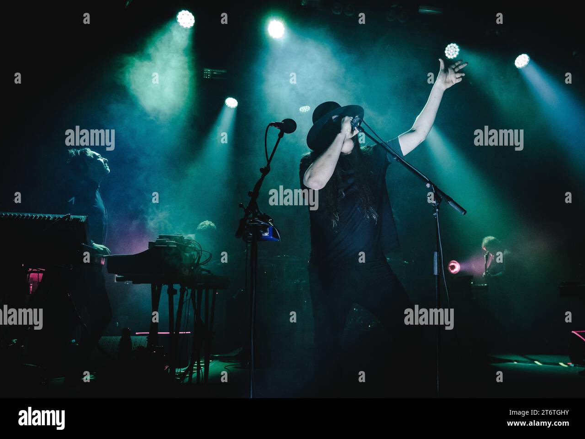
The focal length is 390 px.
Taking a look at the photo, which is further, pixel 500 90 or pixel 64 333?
pixel 500 90

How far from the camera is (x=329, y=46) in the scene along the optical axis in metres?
7.77

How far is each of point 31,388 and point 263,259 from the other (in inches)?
130

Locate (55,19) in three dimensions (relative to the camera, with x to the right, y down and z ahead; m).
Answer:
(-3.83, -3.23, 6.33)

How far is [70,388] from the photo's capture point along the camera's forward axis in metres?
3.73

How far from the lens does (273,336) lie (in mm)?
5665

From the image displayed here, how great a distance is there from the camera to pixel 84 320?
544 centimetres

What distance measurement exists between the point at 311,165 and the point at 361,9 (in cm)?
596

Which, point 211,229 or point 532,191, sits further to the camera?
point 532,191

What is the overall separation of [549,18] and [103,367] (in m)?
8.59

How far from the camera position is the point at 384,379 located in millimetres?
4216

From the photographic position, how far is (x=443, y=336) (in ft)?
19.5

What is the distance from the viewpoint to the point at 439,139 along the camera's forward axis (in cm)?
884

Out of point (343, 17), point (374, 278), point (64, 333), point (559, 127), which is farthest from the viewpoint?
point (559, 127)

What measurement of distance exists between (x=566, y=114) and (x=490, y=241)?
3.25m

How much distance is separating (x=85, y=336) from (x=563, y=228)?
31.4 feet

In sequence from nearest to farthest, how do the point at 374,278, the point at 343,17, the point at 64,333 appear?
the point at 374,278 < the point at 64,333 < the point at 343,17

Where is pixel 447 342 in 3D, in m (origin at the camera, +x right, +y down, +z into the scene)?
(2.36, 1.87, 5.95)

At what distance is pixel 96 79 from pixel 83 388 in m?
5.68

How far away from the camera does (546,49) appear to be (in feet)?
24.7

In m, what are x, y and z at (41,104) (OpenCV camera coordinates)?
(-4.33, -1.99, 6.76)

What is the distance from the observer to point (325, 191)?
96.9 inches

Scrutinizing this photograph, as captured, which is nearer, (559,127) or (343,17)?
(343,17)
